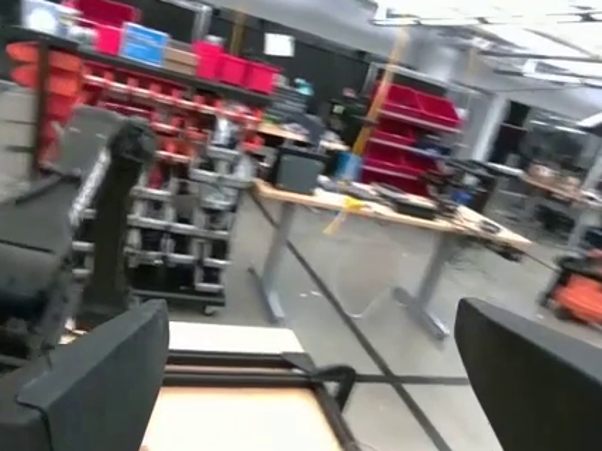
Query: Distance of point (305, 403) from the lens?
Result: Approximately 0.77 metres.
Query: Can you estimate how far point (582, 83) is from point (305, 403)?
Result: About 6.05 metres, straight-line.
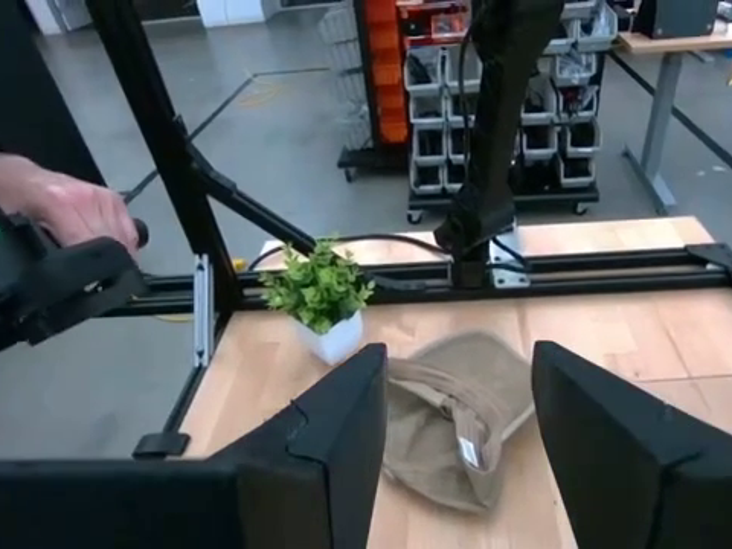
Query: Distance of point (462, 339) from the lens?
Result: Approximately 0.61 metres.
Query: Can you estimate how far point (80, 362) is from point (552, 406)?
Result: About 2.25 metres, straight-line.
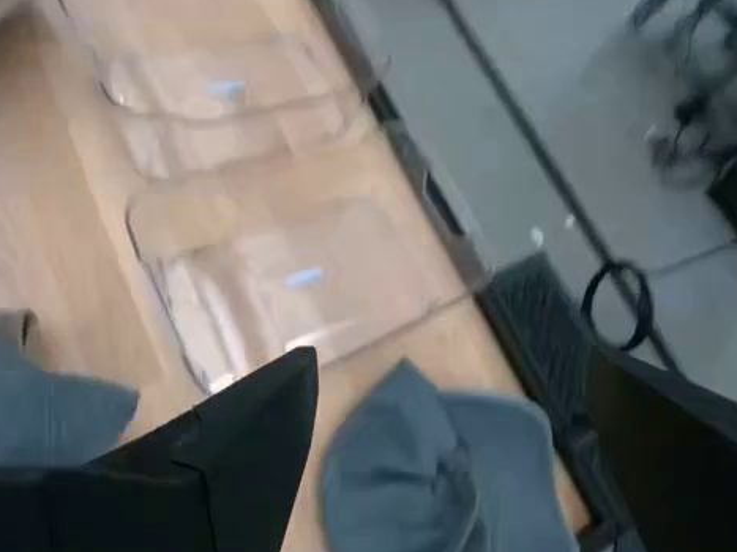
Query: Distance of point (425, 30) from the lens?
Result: Approximately 1.92 metres.
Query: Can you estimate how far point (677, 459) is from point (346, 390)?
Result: About 0.40 metres, straight-line.
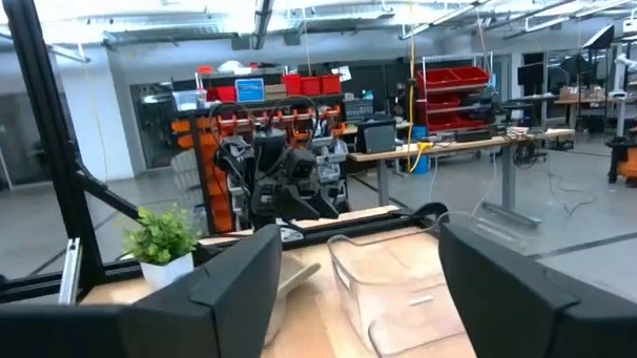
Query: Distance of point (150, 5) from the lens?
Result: Approximately 4.13 metres.
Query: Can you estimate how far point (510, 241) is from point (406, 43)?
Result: About 3.85 metres, straight-line.
